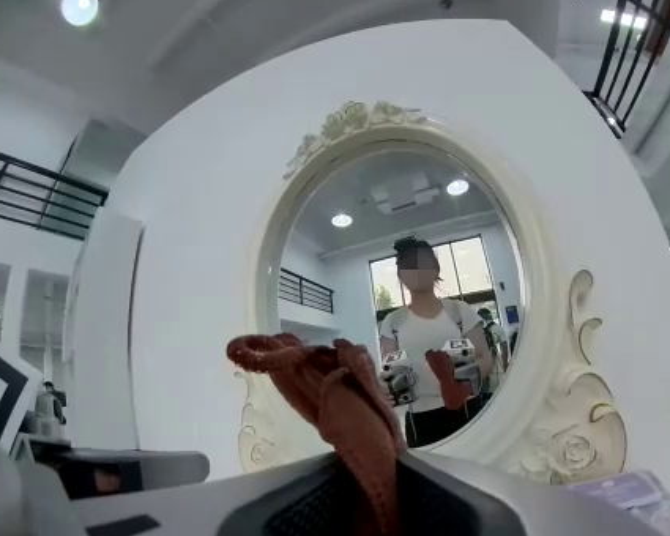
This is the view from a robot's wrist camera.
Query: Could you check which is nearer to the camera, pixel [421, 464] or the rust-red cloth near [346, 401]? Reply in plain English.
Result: The closer one is pixel [421, 464].
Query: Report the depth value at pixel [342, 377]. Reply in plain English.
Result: Maybe 3.8 inches.
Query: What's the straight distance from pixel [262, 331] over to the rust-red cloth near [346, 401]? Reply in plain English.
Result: 14.9 inches
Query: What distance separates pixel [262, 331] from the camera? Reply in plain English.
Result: 17.1 inches or so.
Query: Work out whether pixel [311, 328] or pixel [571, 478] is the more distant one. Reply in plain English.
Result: The farther one is pixel [311, 328].
